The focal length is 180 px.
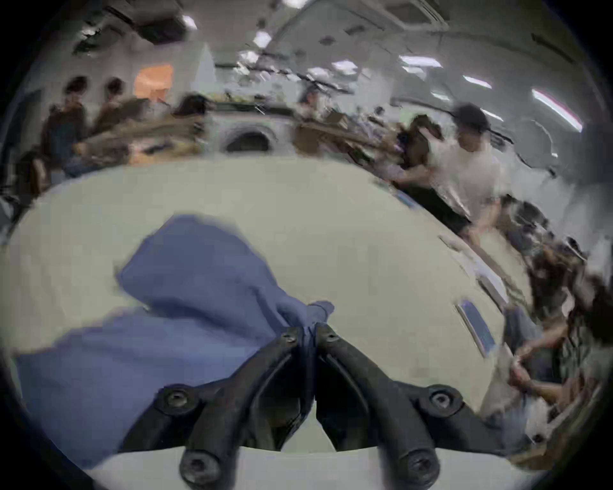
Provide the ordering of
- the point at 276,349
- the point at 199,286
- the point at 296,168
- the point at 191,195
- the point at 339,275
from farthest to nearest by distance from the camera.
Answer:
the point at 296,168 → the point at 191,195 → the point at 339,275 → the point at 199,286 → the point at 276,349

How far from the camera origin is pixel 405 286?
0.28m

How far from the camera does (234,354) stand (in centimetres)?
12.7

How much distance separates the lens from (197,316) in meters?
0.14

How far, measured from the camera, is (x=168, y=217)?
0.26 m

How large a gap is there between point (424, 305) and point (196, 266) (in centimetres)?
33.6

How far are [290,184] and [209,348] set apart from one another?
1.427 ft

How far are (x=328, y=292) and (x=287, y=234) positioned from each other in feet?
0.40

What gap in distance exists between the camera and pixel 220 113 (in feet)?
2.74

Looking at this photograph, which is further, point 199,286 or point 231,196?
point 231,196

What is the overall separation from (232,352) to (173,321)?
6.5cm

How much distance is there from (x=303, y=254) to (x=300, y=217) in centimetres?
10.3

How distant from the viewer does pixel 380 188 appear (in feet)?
2.32

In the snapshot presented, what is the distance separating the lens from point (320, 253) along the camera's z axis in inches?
11.30

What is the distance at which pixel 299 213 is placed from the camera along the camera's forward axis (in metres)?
0.36

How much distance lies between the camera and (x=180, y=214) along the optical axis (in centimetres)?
27.1

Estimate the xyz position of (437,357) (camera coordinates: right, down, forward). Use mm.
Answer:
(185, 158, 181)

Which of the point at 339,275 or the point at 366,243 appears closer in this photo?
the point at 339,275

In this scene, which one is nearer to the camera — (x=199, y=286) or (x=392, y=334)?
(x=199, y=286)

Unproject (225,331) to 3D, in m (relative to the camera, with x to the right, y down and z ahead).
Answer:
(-0.073, 0.078, 0.142)

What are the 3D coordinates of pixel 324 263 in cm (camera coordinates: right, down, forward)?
(2.6, 2.7, 27.2)

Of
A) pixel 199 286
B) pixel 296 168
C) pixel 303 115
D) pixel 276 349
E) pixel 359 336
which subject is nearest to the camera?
pixel 276 349

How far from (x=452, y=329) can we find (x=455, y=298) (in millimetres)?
90
